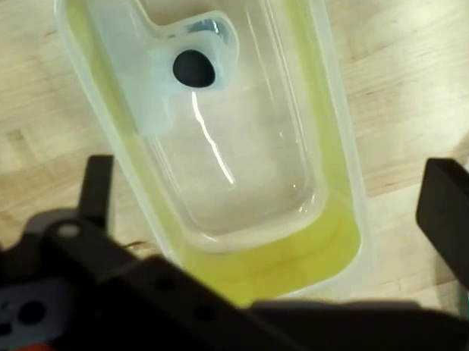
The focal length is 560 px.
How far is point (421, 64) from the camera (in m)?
0.34
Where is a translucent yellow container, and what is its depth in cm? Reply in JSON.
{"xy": [193, 21], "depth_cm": 29.3}
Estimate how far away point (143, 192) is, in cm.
34.6
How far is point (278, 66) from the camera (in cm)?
32.5
